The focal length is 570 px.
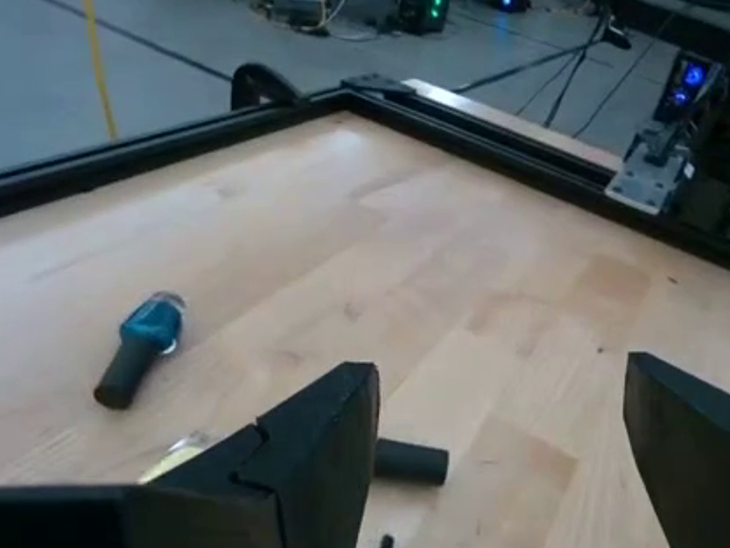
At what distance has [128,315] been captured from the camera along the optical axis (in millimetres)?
312

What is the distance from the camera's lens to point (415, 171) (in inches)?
19.95

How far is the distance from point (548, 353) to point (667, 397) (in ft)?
0.828

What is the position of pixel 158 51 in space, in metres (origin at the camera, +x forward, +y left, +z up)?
(3.361, 1.135, 1.244)

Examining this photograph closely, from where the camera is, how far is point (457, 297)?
14.11 inches

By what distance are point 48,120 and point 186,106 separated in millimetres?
577

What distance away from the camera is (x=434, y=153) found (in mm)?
548

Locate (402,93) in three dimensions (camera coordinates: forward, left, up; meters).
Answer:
(0.618, -0.043, 0.195)

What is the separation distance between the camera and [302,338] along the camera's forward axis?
31.2cm

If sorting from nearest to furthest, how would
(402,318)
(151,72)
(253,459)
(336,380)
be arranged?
(253,459)
(336,380)
(402,318)
(151,72)

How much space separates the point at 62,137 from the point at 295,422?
2.565 meters

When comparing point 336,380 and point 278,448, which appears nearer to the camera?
point 278,448

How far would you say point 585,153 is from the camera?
0.582 meters

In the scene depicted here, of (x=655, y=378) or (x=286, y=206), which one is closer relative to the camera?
(x=655, y=378)

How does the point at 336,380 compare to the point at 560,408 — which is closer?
the point at 336,380

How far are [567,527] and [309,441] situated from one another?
20.6 cm

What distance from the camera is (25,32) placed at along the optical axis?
10.697 feet

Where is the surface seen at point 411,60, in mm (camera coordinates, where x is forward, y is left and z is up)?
(4045, -343, 1523)

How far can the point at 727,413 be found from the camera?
72 millimetres

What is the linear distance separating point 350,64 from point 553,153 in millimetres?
3417

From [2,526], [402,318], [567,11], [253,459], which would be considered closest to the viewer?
[2,526]

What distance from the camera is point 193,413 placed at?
26.4 centimetres

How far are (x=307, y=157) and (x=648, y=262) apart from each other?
0.297 metres
